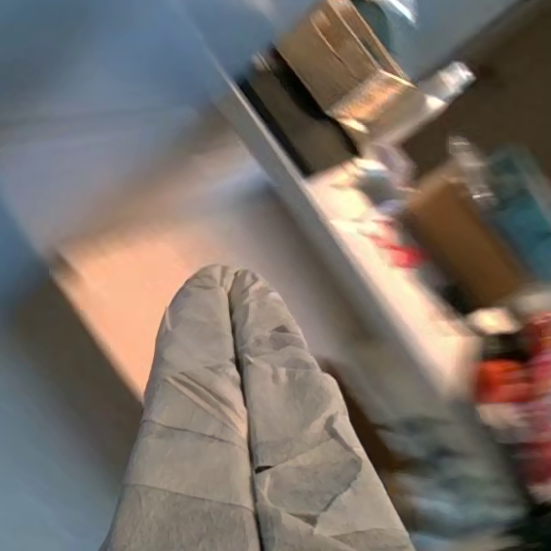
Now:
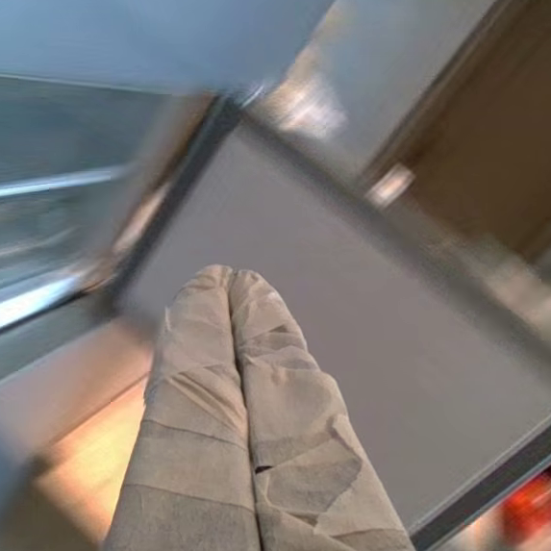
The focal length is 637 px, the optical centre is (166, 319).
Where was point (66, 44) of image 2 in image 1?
out of view
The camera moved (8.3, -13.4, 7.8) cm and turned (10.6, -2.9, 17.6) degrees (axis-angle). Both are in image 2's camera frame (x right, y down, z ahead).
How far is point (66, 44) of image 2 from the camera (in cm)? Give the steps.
Match in image 1: out of view, so can't triangulate
Depth ~ 40.8 cm
